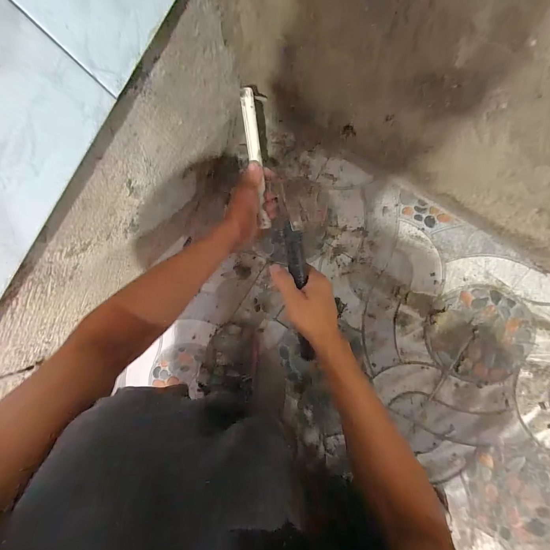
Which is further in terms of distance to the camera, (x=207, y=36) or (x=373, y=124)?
(x=373, y=124)

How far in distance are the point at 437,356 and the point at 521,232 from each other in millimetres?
247

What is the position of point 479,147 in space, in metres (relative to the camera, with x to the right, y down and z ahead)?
(0.243, -0.152, 0.324)

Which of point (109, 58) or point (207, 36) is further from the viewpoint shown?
point (207, 36)

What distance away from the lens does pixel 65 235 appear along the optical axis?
329 millimetres

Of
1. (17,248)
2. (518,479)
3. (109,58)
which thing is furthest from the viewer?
(518,479)

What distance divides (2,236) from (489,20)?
0.449 metres

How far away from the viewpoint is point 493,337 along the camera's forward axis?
0.491 meters

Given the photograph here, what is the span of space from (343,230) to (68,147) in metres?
0.432

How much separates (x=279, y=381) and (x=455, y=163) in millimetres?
468

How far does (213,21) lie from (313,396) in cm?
61.2

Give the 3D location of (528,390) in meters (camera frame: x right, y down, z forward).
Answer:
(0.447, 0.203, 0.481)

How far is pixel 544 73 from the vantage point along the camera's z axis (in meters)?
0.217

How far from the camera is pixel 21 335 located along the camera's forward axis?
358 millimetres

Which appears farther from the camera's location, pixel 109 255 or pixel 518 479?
pixel 518 479

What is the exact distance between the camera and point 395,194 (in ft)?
1.652

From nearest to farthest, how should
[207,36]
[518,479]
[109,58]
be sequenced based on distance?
1. [109,58]
2. [207,36]
3. [518,479]

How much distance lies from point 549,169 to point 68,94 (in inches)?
18.84

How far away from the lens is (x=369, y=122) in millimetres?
404

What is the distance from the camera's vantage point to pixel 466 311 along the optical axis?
0.498 metres

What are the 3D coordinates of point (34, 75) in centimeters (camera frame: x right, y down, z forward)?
(-18.3, -15.1, 20.7)

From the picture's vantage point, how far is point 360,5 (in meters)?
0.256

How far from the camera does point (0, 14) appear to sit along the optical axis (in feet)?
0.571
